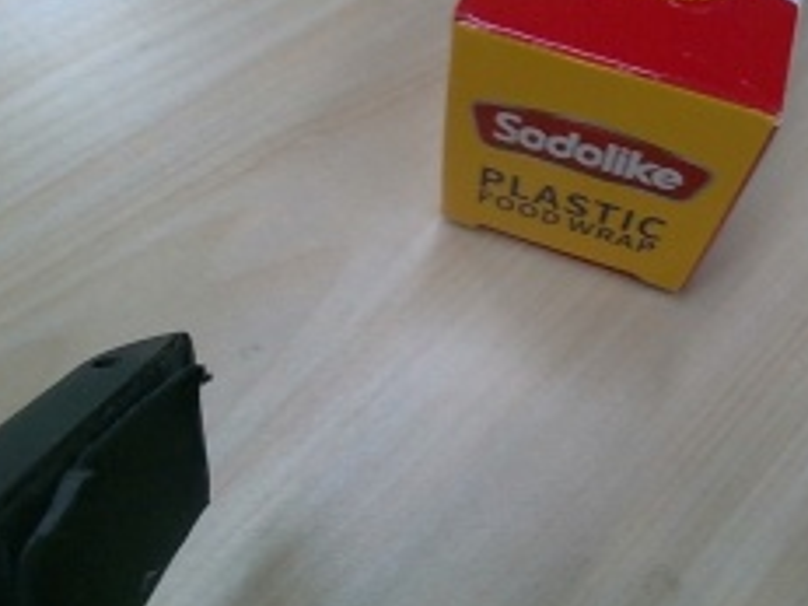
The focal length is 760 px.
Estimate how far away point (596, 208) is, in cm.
14.6
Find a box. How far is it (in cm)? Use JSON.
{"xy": [624, 22], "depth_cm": 12.2}
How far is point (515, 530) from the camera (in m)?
0.135
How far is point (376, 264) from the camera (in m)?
0.157
